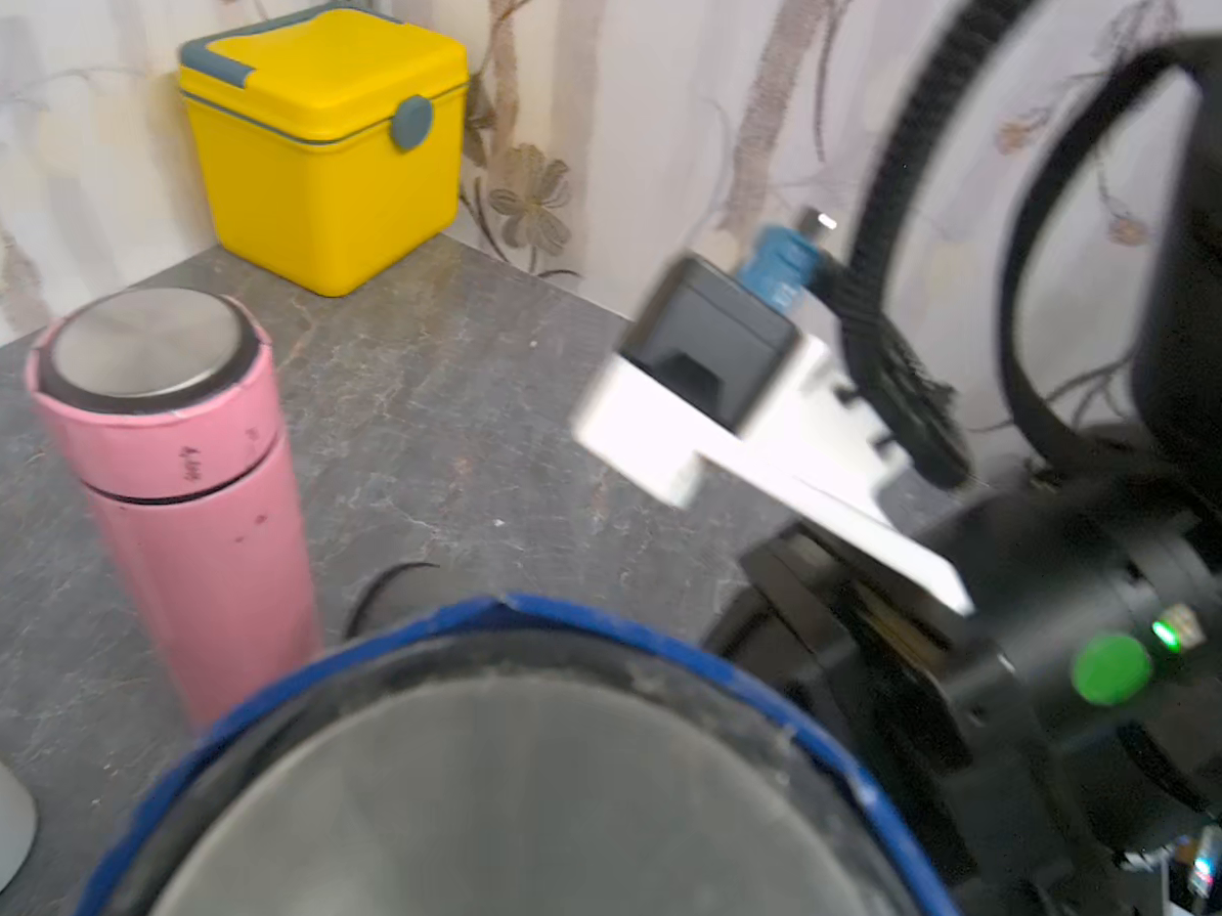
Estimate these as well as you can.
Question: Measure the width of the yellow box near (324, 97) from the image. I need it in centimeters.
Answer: 23.7

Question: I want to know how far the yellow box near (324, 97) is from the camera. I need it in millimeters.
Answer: 510

